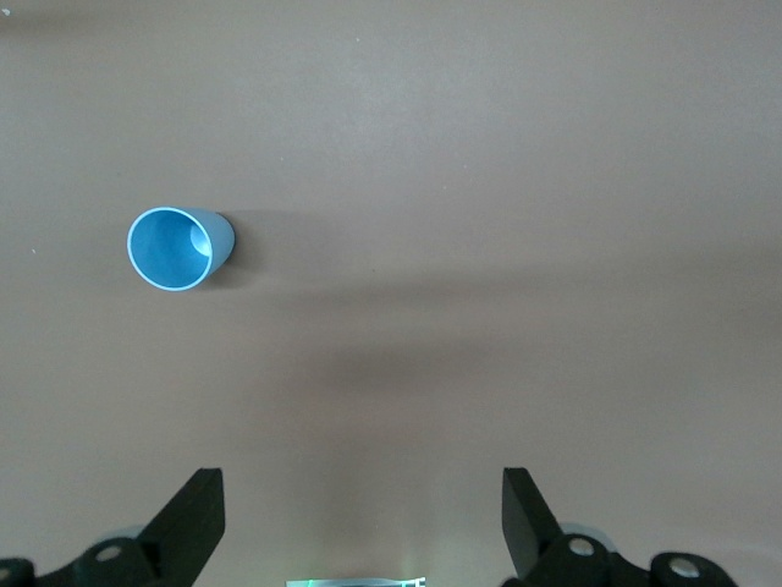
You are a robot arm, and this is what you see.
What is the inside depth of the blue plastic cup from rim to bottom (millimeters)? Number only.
89

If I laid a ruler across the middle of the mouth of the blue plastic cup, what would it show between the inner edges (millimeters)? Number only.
71

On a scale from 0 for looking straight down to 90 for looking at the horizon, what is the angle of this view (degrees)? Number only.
15

